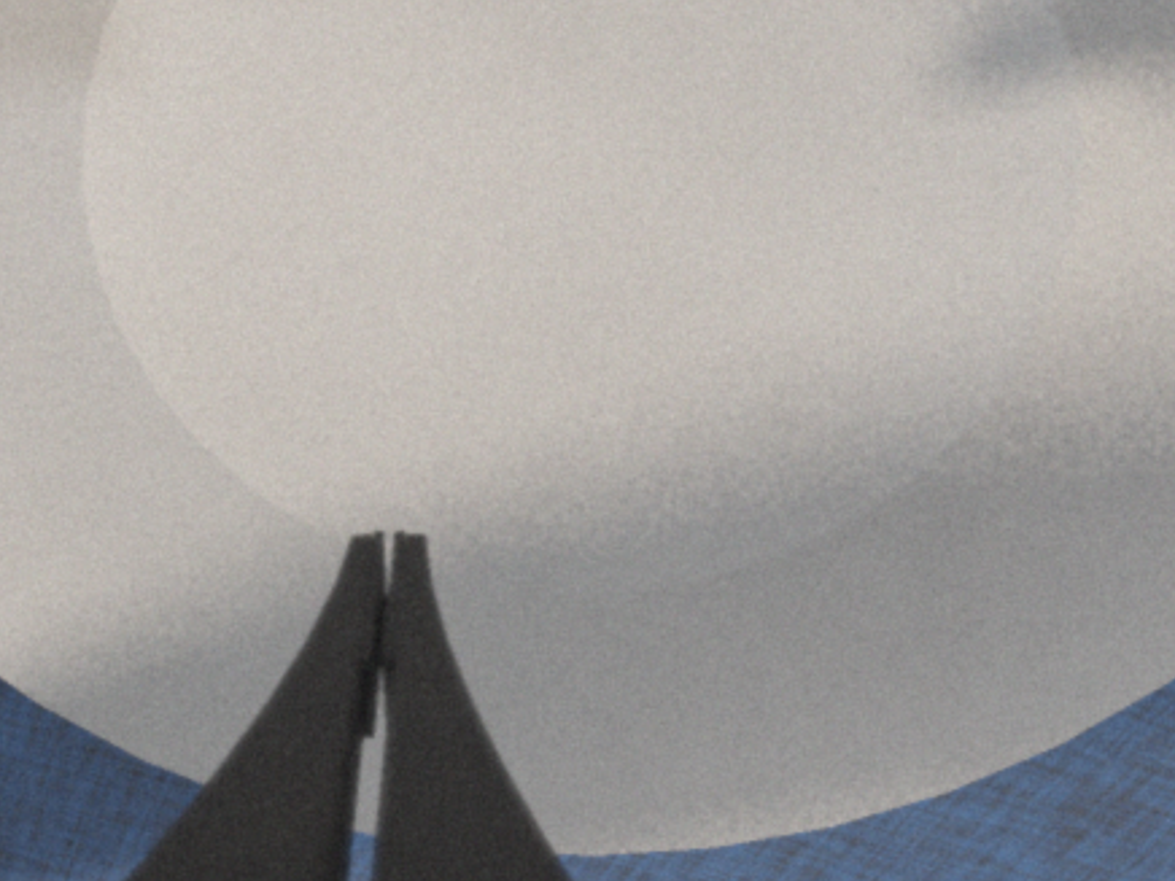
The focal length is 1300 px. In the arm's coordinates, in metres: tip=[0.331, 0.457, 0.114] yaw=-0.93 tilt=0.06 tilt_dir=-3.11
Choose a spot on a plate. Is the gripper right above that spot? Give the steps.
Plate: at (540, 162)
Spot straight below the gripper: (441, 211)
Gap right in the image: about 0.015 m
Gap up in the image: about 0.008 m
Image right, in the arm's axes = (cos(yaw), sin(yaw)) = (cos(-0.93), sin(-0.93)) = (0.598, -0.802)
Image up, in the arm's axes = (-sin(yaw), cos(yaw)) = (0.802, 0.598)
Move = gap right * image right + gap up * image up = 0.015 * (0.598, -0.802) + 0.008 * (0.802, 0.598) = (0.015, -0.007) m
Goal = tip + move = (0.331, 0.457) + (0.015, -0.007) = (0.346, 0.450) m
Distance to move = sqrt(0.015^2 + (-0.007)^2) = 0.017 m
Lined up (within 0.02 m)? 0.017 < 0.02, so yes
